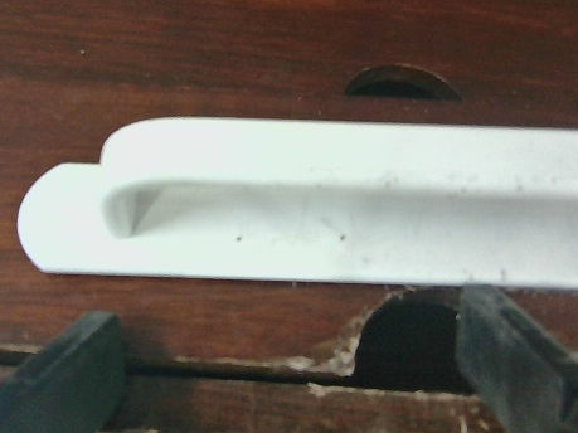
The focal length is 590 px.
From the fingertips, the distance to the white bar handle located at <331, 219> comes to 3 cm.
